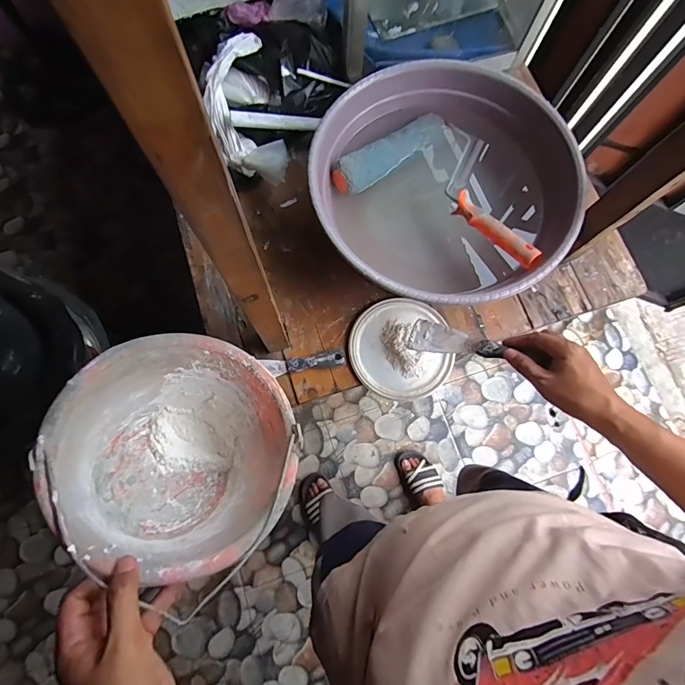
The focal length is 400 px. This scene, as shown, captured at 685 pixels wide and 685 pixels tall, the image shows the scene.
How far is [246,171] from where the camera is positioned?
769 mm

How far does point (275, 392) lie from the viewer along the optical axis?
47.8 cm

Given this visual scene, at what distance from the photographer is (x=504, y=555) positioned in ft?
1.08

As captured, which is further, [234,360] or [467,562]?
[234,360]

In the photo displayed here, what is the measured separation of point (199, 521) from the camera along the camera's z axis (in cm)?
51.7

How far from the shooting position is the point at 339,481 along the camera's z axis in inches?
53.37

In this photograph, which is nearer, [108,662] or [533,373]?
[108,662]

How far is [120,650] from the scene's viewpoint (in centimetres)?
28.4

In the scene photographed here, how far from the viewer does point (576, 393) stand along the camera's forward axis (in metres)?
0.46

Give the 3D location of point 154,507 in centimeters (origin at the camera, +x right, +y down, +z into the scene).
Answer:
(-23.7, 20.8, 50.4)

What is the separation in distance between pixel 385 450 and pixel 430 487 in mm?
180

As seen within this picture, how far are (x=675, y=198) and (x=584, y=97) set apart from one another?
359mm

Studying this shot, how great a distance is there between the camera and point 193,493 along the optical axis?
1.739 ft

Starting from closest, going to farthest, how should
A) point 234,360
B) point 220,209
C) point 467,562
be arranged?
point 220,209 < point 467,562 < point 234,360

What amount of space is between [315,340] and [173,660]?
121.4 centimetres

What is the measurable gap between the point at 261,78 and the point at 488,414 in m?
1.20

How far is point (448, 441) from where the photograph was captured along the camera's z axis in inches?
54.89

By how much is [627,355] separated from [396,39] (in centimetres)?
139.1

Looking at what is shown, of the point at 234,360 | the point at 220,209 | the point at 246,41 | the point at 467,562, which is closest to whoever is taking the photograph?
the point at 220,209

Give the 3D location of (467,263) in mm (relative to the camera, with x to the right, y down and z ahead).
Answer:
(225, -142, 732)

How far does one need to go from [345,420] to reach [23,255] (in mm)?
1357

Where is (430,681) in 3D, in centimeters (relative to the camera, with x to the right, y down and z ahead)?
(5.5, 21.3, 25.9)

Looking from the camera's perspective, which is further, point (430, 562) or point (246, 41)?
point (246, 41)
